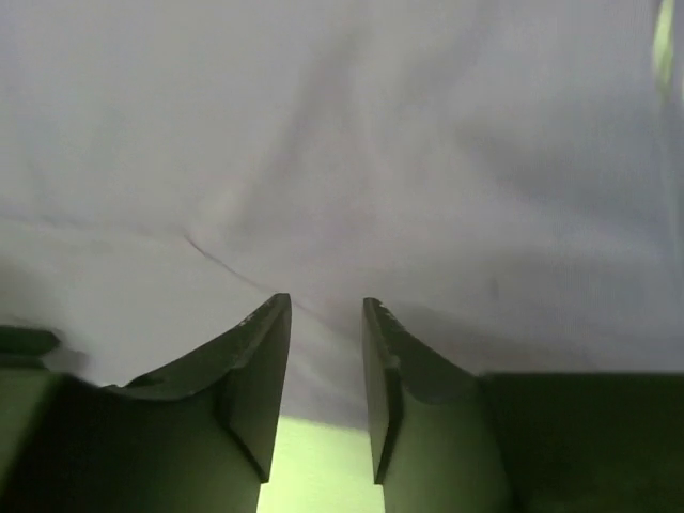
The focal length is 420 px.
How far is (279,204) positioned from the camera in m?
0.19

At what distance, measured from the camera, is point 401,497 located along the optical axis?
0.07 metres

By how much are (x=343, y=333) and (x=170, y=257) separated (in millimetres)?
106

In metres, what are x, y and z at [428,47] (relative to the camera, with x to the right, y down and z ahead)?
(0.033, -0.082, 0.158)

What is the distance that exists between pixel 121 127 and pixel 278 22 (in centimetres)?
10.8

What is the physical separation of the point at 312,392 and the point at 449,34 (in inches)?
6.62

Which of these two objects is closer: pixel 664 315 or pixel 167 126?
pixel 664 315

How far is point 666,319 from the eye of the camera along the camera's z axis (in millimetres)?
144

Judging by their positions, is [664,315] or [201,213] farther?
[201,213]

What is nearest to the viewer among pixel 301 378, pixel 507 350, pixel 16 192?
pixel 507 350

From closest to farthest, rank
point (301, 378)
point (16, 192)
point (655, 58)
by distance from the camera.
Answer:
point (655, 58), point (301, 378), point (16, 192)

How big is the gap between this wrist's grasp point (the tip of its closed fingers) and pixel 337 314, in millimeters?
46

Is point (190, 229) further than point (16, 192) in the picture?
No

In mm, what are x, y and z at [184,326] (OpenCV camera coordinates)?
(-89, 36, 236)

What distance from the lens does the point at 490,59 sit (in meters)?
0.15

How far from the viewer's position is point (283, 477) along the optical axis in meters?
0.23

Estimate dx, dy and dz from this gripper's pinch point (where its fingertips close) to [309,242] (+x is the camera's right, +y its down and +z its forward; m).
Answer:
(-0.008, -0.026, 0.039)

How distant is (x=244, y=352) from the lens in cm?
9.5

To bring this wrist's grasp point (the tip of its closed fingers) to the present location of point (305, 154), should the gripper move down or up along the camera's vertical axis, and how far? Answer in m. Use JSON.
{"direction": "up", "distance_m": 0.064}

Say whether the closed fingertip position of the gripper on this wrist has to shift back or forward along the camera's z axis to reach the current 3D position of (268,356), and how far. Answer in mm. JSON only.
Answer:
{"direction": "back", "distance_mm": 41}

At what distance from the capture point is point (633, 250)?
5.71 inches

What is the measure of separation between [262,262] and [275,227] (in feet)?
0.06

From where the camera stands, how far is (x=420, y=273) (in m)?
0.17

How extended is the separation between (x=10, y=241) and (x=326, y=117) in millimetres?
251

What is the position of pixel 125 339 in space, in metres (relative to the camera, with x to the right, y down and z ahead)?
(-0.135, 0.047, 0.258)

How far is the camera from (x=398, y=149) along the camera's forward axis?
169mm

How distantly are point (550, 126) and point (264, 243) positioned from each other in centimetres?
12.8
